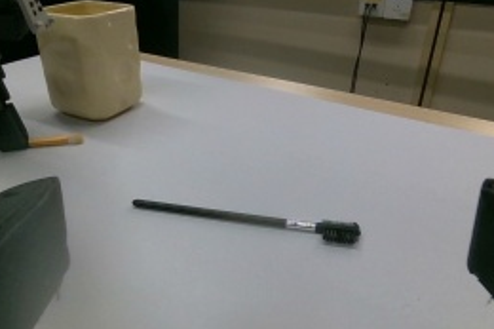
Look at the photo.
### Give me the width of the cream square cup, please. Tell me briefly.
Somewhere near 102 millimeters.

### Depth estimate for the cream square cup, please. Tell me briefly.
It's 396 millimeters away.

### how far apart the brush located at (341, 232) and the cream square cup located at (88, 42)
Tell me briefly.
Close to 291 millimeters.

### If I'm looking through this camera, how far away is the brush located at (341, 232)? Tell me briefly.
Roughly 275 millimeters.

